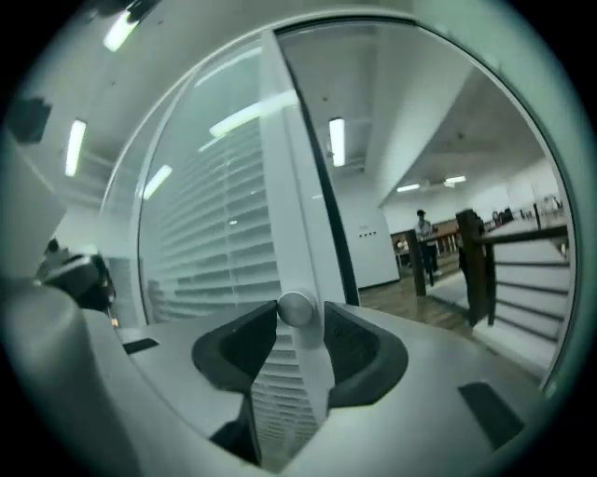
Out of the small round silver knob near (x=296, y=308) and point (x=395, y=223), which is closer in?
The small round silver knob near (x=296, y=308)
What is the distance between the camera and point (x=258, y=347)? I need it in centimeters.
8cm
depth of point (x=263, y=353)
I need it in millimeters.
79mm
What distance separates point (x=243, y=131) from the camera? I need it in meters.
0.18m
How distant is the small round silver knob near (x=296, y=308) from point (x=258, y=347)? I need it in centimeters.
4cm
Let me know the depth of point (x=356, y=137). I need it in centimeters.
260cm
